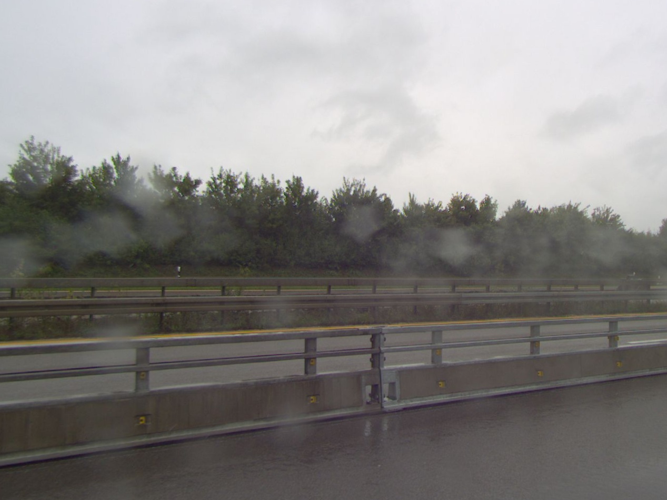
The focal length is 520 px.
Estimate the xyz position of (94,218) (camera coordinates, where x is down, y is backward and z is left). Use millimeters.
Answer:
(-1957, -35842, 15416)

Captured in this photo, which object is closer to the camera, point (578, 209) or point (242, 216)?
point (242, 216)

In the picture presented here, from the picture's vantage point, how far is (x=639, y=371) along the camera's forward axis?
6953 mm

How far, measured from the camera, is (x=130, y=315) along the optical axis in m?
12.2

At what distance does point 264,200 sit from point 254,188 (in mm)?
1244

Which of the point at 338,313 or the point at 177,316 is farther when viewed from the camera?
the point at 338,313

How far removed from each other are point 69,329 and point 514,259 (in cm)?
4351

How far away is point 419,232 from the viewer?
4444 cm

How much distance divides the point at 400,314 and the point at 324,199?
29224 mm

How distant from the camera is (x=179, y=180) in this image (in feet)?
121

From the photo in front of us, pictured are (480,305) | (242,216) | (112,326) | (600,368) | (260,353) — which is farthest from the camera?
(242,216)

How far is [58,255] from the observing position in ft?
113

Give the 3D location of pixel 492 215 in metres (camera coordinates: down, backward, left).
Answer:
(-3.21, -48.13, -15.15)

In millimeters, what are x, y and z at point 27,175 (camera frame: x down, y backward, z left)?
(-4365, -34241, 18607)

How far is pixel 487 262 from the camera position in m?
47.0

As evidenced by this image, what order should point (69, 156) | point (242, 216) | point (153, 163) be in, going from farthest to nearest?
point (242, 216), point (153, 163), point (69, 156)

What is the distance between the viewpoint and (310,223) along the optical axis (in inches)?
1635

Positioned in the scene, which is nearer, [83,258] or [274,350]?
[274,350]

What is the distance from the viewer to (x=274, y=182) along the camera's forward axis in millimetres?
41917

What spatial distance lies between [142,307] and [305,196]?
2957cm

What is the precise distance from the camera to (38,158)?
35717 millimetres

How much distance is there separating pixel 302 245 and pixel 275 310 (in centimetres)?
2724

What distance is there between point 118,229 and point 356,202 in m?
17.5
